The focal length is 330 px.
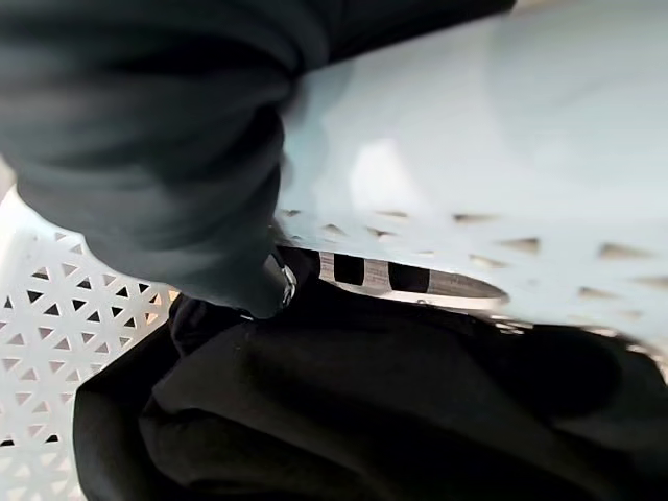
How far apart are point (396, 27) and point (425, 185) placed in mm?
31

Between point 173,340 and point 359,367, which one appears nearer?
point 359,367

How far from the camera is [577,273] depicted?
2.61 inches

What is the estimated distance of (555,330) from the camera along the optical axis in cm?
9.6

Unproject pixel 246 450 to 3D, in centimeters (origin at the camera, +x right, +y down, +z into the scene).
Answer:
(-2.1, 5.3, 9.6)

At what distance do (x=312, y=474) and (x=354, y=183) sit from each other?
78 mm

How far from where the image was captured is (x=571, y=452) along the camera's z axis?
8.6cm

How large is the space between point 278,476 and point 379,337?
1.90 inches

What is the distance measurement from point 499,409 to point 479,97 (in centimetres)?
8.3

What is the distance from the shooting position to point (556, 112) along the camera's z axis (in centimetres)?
4.4

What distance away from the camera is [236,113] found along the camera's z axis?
0.193ft

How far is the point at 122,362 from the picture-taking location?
12.7cm

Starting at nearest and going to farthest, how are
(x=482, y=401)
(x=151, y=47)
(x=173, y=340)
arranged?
1. (x=151, y=47)
2. (x=482, y=401)
3. (x=173, y=340)

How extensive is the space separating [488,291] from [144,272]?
8.2 cm

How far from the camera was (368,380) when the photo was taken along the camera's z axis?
0.10 meters

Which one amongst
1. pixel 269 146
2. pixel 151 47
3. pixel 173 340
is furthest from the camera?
pixel 173 340

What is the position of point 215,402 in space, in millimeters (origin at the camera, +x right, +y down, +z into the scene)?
(-32, 42, 102)

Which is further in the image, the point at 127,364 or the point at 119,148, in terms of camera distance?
the point at 127,364

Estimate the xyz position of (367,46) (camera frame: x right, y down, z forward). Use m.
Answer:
(0.010, -0.043, 0.064)

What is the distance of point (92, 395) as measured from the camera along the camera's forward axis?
11.9 cm

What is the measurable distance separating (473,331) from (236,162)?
84 millimetres

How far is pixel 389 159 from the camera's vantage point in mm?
62
